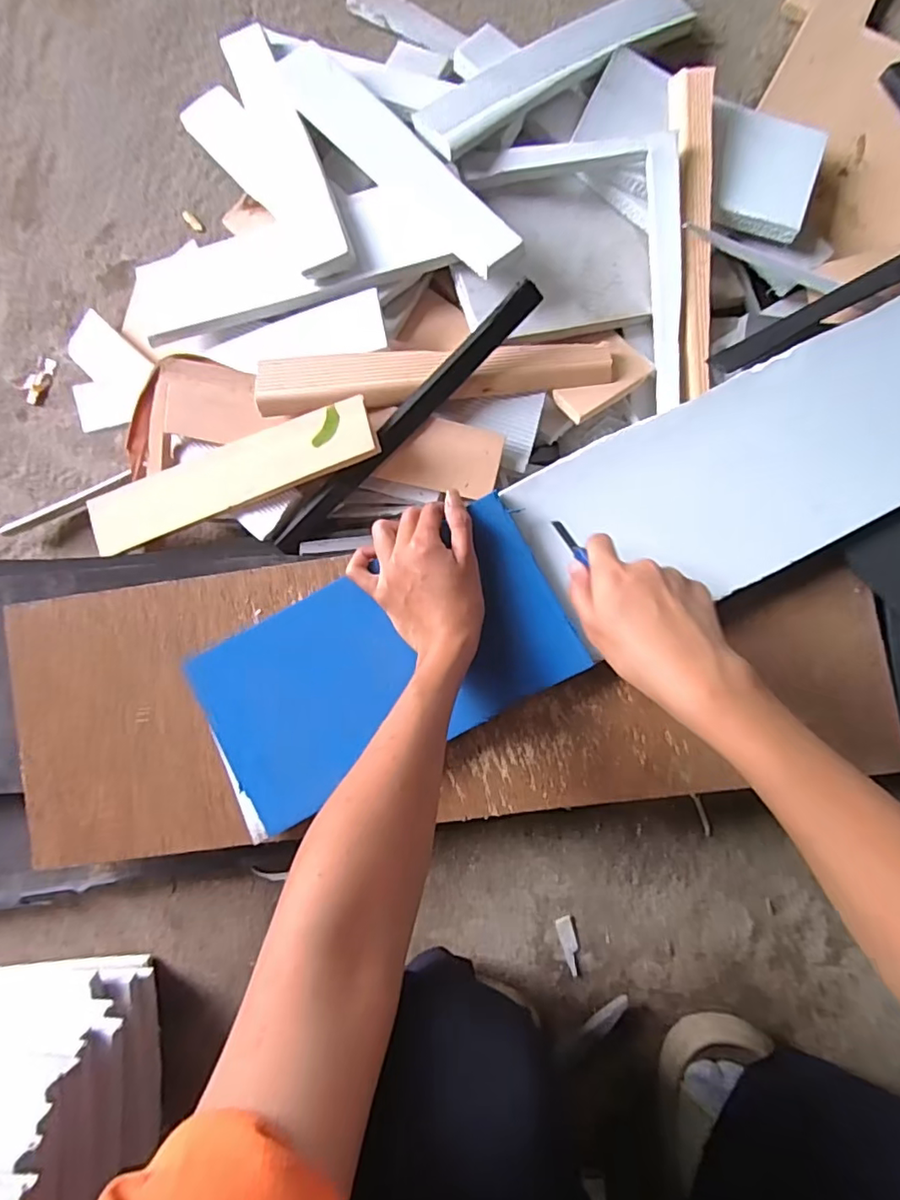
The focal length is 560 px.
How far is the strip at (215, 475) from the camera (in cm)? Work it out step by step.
Edge pixels: (92, 531), (370, 424)
Real span: about 25.5 cm
Span in pixels = sqrt((370 - 92)^2 + (531 - 424)^2) = 298 px
Distance = focal length * real span / span in pixels = 560 * 25.5 / 298 = 47.9 cm
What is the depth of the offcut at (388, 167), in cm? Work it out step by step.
Edge pixels: (285, 56), (504, 258)
Real span: about 24.6 cm
Span in pixels = sqrt((504 - 285)^2 + (258 - 56)^2) = 298 px
Distance = focal length * real span / span in pixels = 560 * 24.6 / 298 = 46.2 cm
